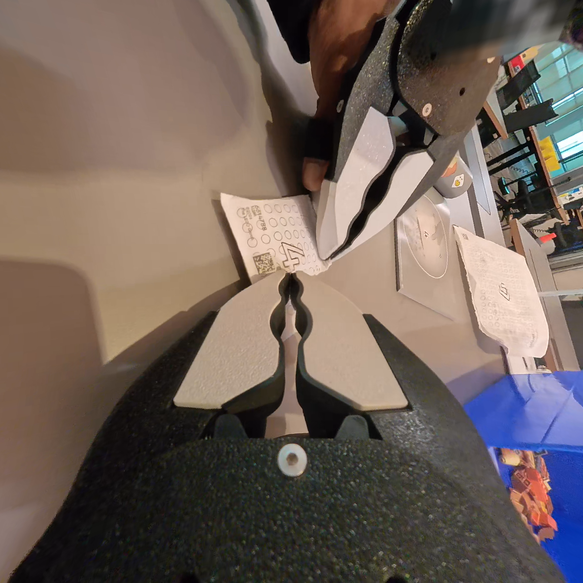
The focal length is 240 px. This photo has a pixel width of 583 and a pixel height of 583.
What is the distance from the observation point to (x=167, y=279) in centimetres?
12.0

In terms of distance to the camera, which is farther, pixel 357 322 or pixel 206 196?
pixel 206 196

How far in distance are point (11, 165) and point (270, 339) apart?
122 millimetres

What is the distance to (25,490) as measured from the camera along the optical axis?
8.0cm

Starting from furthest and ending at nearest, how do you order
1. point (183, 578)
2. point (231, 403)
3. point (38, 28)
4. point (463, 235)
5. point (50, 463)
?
point (463, 235) → point (38, 28) → point (50, 463) → point (231, 403) → point (183, 578)

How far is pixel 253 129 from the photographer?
6.94 inches

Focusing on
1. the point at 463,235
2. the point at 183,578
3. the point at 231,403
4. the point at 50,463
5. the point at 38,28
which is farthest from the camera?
the point at 463,235

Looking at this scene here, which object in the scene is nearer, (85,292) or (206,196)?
(85,292)

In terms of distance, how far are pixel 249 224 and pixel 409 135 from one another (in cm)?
12.0

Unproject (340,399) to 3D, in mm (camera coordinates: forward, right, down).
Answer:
(65, 13, 29)

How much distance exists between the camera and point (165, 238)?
0.407ft

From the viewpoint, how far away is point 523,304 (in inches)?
15.11

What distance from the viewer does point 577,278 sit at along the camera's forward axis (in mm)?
4573

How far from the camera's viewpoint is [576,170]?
2.87 m

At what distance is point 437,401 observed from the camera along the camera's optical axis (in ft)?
0.21

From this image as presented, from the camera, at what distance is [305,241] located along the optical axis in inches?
7.06

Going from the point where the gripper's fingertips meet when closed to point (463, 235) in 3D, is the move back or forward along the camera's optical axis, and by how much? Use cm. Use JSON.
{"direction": "forward", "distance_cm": 23.4}

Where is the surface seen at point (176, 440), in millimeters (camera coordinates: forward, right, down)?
(56, -26, 34)

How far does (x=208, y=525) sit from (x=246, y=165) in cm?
17.7

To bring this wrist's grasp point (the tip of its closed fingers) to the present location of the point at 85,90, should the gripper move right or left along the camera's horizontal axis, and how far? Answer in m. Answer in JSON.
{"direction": "left", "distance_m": 0.098}

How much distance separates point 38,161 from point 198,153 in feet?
0.24

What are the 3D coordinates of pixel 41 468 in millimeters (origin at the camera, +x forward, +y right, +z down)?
(83, -85, 60)

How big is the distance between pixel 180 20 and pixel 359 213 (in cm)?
17.1

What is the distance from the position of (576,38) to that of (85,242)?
20.8cm

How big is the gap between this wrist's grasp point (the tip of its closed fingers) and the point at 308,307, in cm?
4.9

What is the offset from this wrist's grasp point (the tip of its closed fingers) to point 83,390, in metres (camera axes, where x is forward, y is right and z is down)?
(-0.050, -0.080, 0.048)

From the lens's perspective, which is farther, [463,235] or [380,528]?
[463,235]
